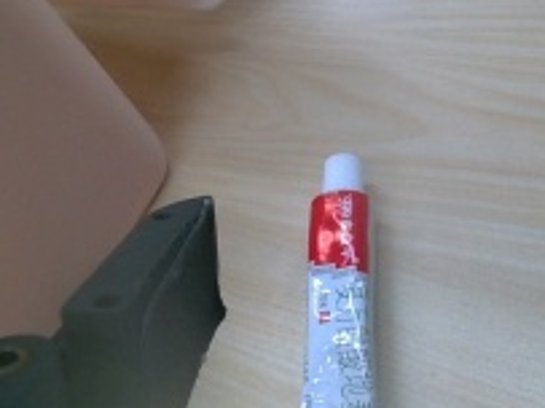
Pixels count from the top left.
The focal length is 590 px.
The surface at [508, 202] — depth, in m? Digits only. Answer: 0.180
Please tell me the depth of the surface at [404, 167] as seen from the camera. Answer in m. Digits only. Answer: 0.204
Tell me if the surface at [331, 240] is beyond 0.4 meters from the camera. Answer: Nope
